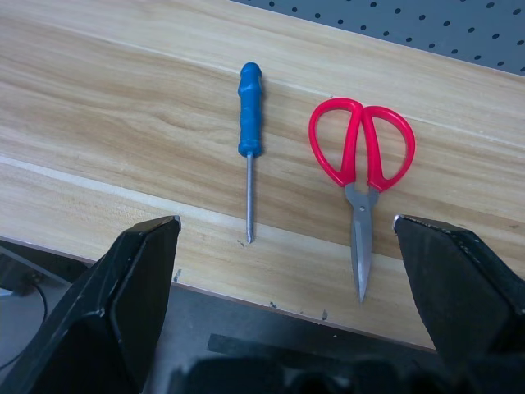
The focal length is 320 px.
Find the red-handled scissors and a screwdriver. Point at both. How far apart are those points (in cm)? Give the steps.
Red-handled scissors: at (362, 201), depth ≈ 24.2 cm
Screwdriver: at (250, 89), depth ≈ 26.7 cm
Offset across the image ≈ 12.6 cm
Depth offset = 26.7 - 24.2 = 2.5 cm
Distance = sqrt(offset across the image^2 + depth offset^2) = sqrt(12.6^2 + 2.5^2) = 12.8 cm
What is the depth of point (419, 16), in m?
0.311
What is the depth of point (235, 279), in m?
0.223
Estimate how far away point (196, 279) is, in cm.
22.1
